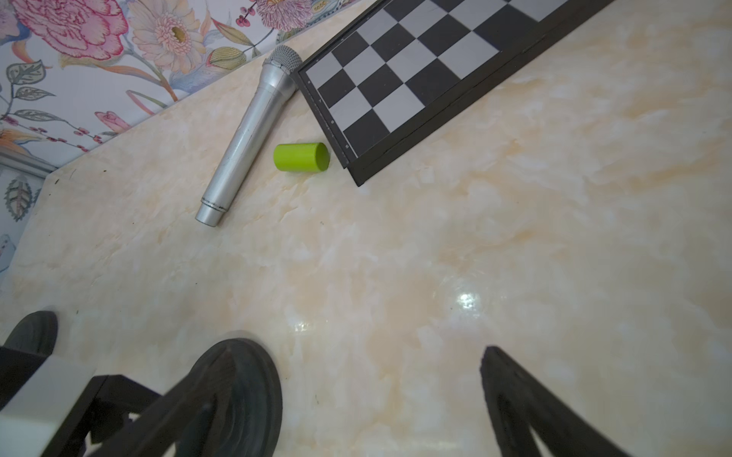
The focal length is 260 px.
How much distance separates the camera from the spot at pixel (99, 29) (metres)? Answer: 0.397 metres.
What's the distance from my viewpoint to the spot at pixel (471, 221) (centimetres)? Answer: 21.8 centimetres.
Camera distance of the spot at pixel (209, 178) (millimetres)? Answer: 372 millimetres.
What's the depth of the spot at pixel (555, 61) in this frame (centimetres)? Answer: 23.5 centimetres.
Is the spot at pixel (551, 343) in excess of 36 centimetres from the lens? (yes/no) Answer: No.
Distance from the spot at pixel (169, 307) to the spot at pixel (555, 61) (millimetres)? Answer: 485 millimetres.
